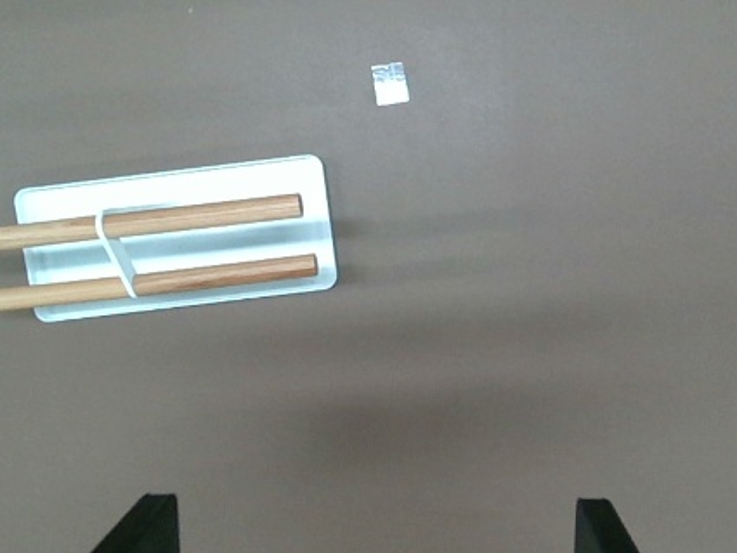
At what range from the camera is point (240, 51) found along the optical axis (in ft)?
1.716

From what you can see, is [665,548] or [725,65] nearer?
[725,65]

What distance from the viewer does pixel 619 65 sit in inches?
19.97

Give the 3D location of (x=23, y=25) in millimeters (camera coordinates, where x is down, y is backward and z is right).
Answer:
(-194, -530, -264)

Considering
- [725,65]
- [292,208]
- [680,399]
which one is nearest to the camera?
[292,208]

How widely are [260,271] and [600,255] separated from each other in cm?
27.1

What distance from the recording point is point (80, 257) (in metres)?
0.543

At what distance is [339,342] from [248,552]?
19.5cm

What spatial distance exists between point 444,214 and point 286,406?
0.202 m

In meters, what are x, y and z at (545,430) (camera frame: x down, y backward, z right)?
(0.127, -0.549, 0.146)

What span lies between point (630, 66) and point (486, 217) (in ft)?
0.536

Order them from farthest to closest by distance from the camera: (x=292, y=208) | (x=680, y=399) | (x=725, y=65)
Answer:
(x=680, y=399) → (x=725, y=65) → (x=292, y=208)

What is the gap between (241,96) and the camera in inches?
20.76

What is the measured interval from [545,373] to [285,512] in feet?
0.802

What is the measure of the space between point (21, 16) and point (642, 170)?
19.59 inches

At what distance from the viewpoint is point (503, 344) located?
54.1 cm

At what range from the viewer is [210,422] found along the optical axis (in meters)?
0.563

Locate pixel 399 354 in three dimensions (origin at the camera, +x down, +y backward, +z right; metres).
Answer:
(0.063, -0.547, 0.026)

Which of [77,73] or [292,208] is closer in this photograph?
[292,208]

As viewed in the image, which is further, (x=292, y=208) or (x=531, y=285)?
(x=531, y=285)

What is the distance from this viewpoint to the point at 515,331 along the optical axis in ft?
1.770

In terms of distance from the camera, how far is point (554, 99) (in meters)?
0.514

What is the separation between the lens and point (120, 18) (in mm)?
525
